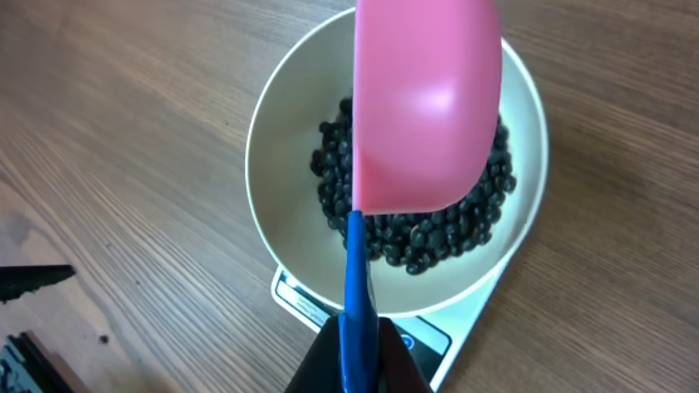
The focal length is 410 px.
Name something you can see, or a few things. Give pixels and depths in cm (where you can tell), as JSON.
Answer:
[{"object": "scoop", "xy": [426, 88]}, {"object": "bowl", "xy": [278, 162], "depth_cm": 26.6}]

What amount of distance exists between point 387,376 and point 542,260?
0.778ft

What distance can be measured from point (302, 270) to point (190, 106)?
0.259 metres

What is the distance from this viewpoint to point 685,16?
0.238 metres

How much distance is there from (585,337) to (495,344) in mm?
56

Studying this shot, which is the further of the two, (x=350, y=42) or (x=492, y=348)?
(x=492, y=348)

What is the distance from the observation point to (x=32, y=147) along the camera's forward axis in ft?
1.766

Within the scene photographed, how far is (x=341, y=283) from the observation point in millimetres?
241

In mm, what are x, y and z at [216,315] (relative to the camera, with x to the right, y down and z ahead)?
(-125, 113, 390)

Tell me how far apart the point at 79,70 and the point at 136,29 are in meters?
0.106

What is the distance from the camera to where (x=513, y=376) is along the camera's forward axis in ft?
0.900

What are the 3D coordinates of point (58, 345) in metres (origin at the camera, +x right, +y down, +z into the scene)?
(-0.348, 0.179, 0.498)

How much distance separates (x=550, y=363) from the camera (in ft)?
0.867

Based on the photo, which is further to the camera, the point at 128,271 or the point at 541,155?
the point at 128,271

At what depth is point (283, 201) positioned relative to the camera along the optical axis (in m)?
0.265

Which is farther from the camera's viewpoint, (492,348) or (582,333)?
(492,348)

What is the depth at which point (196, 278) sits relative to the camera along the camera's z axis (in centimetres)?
40.3

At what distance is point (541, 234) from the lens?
0.269m
